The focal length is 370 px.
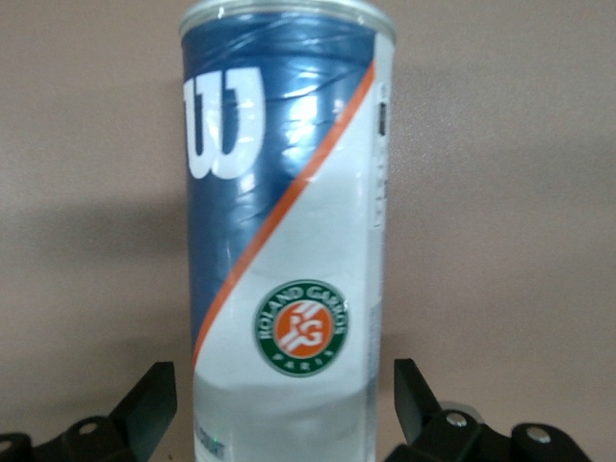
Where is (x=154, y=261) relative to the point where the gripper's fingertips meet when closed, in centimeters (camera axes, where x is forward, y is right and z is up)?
(1.5, -6.4, 4.6)

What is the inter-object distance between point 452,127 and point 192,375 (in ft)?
0.582

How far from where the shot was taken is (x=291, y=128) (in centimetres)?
10.0

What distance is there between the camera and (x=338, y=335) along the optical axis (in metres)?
0.113

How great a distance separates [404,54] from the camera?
0.563 ft

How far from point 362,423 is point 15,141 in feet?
0.624

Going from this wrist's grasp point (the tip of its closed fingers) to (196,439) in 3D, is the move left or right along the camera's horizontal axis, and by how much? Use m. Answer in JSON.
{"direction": "left", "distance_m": 0.027}

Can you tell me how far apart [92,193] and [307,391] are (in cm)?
13.5

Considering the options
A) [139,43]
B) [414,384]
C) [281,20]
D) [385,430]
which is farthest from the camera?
[385,430]

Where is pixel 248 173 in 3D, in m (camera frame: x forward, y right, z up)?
(0.102, -0.017, 0.016)

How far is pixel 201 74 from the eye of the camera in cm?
10.1

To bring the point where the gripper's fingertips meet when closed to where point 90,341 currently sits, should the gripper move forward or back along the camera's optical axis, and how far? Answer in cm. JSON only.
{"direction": "forward", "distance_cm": 1.9}

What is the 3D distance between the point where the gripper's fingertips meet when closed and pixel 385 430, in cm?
7.5

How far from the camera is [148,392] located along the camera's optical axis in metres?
0.125

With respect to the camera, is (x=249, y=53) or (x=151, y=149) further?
(x=151, y=149)

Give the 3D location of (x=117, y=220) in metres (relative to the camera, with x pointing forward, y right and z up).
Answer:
(0.175, -0.091, 0.006)

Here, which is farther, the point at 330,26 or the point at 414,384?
the point at 414,384

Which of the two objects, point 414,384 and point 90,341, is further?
point 90,341

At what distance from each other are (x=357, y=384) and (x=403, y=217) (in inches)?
3.53

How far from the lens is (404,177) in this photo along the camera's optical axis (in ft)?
0.587

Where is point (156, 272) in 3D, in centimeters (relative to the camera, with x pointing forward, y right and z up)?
(18.0, -7.4, -1.9)

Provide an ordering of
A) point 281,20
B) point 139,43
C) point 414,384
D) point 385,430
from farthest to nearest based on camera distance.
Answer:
point 385,430, point 139,43, point 414,384, point 281,20

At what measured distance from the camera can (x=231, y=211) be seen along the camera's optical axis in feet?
0.341

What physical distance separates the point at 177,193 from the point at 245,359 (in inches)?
3.79

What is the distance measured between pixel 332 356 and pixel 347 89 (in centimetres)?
7.8

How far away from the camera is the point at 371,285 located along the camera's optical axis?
4.64 inches

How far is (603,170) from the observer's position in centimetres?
18.3
